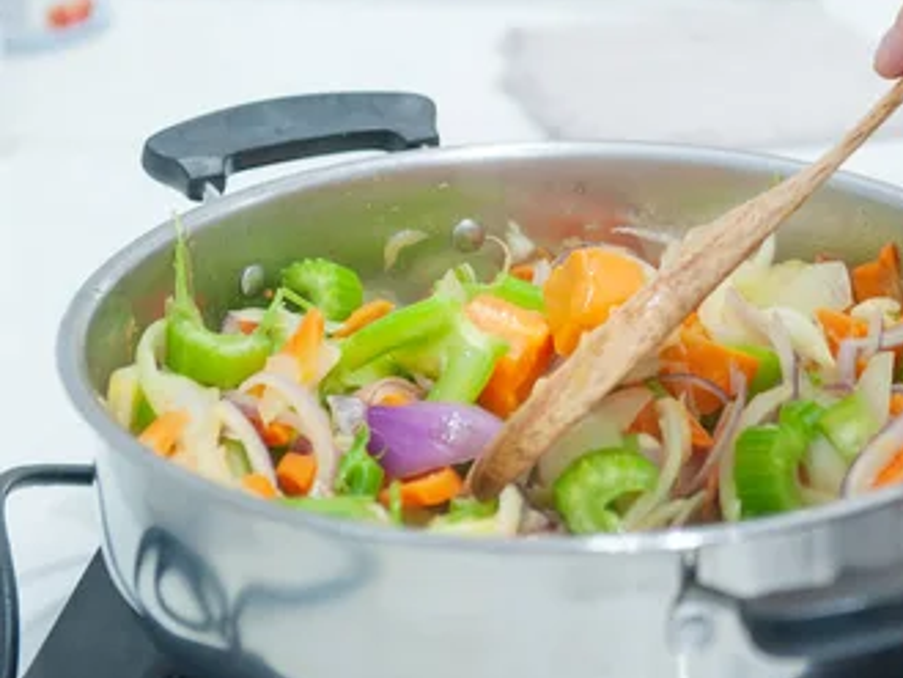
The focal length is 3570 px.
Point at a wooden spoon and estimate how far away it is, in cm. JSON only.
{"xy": [684, 286], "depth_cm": 107.7}
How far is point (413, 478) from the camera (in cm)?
108.3
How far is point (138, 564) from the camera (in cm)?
99.9
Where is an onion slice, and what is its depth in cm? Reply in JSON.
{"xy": [426, 435], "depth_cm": 108.4}
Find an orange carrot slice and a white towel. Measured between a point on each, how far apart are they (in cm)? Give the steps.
Orange carrot slice: at (517, 352), depth ≈ 112.7 cm
White towel: at (701, 83), depth ≈ 160.3 cm
Offset in the image plane ≈ 10.9 cm
Depth offset = 160.3 - 112.7 = 47.6 cm
Straight-line distance = √(offset in the image plane² + depth offset²) = √(10.9² + 47.6²) = 48.8 cm
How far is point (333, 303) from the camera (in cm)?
116.6
